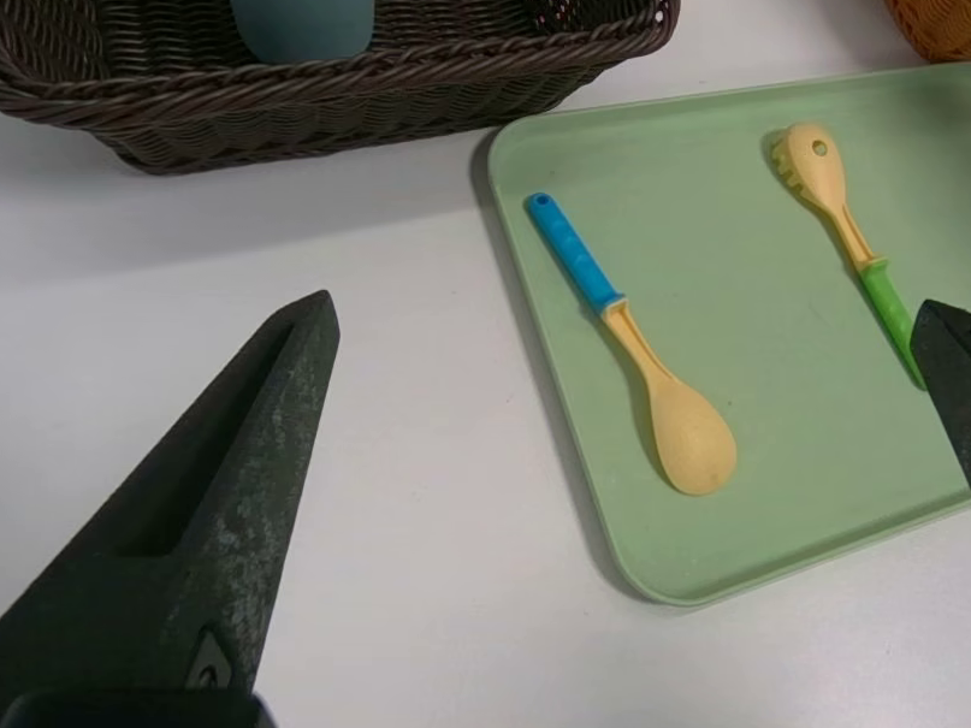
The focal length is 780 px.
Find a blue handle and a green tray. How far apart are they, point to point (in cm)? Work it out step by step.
Blue handle: pixel (545, 213), depth ≈ 41.1 cm
Green tray: pixel (722, 258), depth ≈ 43.5 cm
Gap in the image plane ≈ 10.1 cm
Depth gap = 43.5 - 41.1 = 2.4 cm
Distance = √(gap in the image plane² + depth gap²) = √(10.1² + 2.4²) = 10.4 cm
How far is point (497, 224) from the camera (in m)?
0.416
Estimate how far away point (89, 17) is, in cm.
38.7
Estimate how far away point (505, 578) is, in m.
0.347
